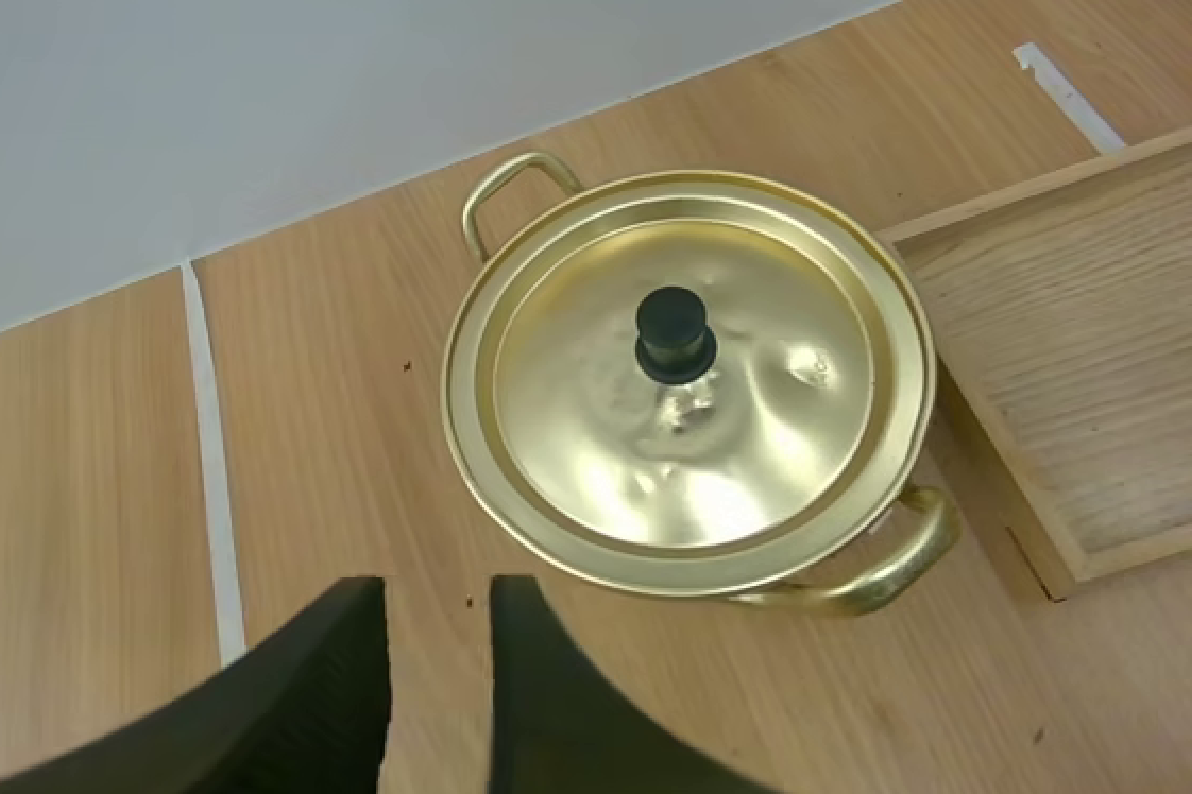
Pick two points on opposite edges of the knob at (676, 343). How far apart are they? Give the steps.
Physical size ≈ 3.4 cm
Endpoints: (676, 287), (676, 385)
Size in the image = 385 − 287 = 98 px
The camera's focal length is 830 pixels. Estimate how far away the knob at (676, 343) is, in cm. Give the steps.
Distance from the camera = focal length × physical size / size in the image = 830 × 3.4 / 98 = 28.8 cm
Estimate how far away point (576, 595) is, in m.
0.336
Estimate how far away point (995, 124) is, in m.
0.394
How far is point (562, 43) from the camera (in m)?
0.407
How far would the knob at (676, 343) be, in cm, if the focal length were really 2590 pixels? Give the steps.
Distance from the camera = focal length × physical size / size in the image = 2590 × 3.4 / 98 = 89.9 cm
